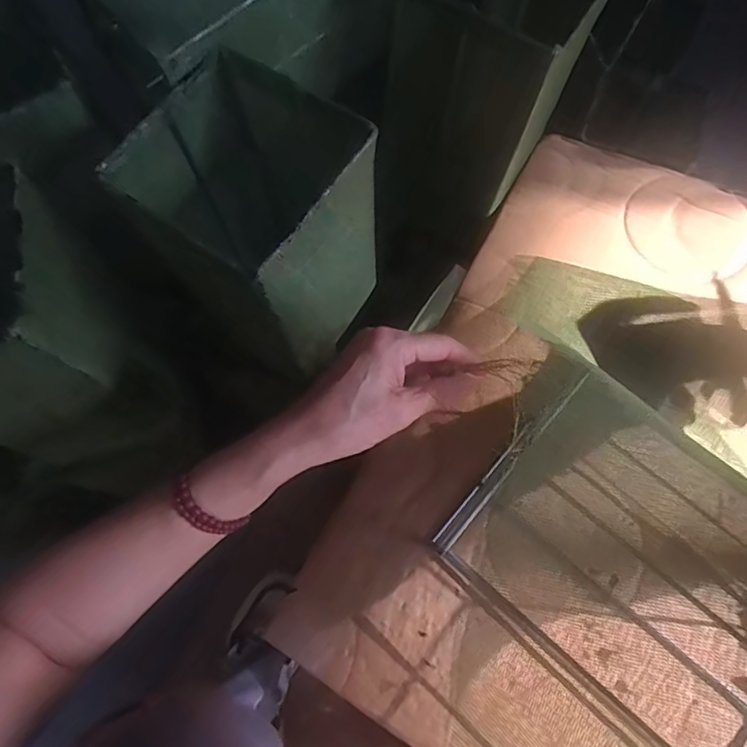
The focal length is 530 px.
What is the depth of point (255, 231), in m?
0.369
